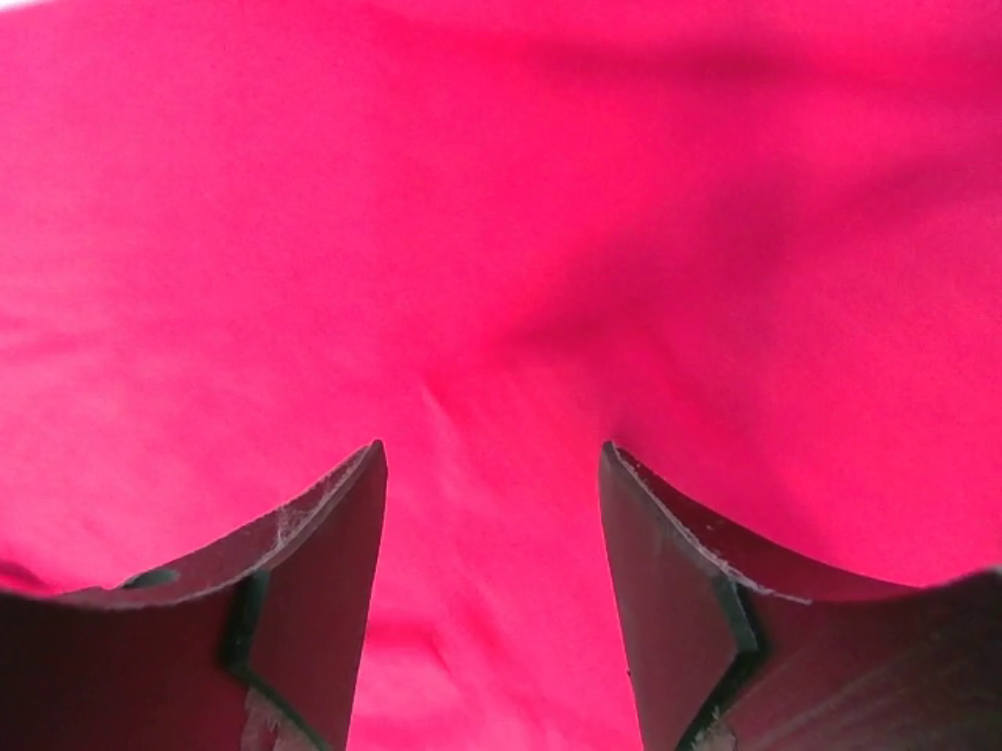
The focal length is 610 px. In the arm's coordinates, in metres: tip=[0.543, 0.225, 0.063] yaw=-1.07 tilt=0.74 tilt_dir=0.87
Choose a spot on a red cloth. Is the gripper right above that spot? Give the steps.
Red cloth: at (498, 235)
Going straight down, the gripper lands at: (530, 424)
Offset right in the image ≈ -0.009 m
Offset up in the image ≈ 0.055 m
Image right, in the arm's axes = (cos(yaw), sin(yaw)) = (cos(-1.07), sin(-1.07)) = (0.480, -0.877)
Image up, in the arm's axes = (-sin(yaw), cos(yaw)) = (0.877, 0.480)
Move = offset right * image right + offset up * image up = -0.009 * (0.480, -0.877) + 0.055 * (0.877, 0.480) = (0.044, 0.034) m
Goal = tip + move = (0.543, 0.225) + (0.044, 0.034) = (0.587, 0.259) m
Length of the move = sqrt(0.044^2 + 0.034^2) = 0.056 m
Lined up (within 0.02 m)? 0.056 >= 0.02, so no
